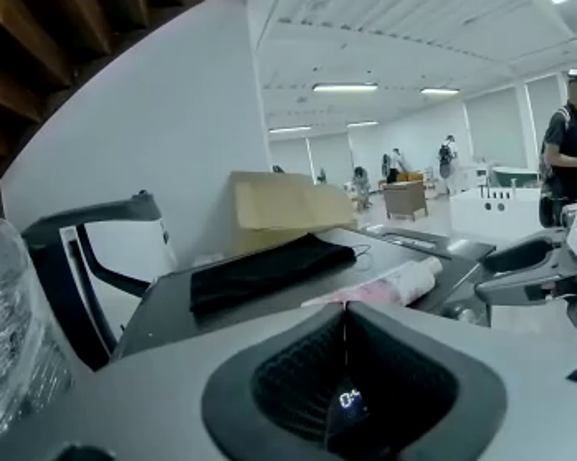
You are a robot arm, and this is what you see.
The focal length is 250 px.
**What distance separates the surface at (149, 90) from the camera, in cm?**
127.9 cm

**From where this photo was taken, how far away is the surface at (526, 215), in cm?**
218.1 cm

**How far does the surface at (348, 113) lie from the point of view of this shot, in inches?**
188.8 in

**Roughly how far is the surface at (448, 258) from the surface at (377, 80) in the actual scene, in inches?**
174.9 in

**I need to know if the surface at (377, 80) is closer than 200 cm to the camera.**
no

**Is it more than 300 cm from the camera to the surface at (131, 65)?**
no

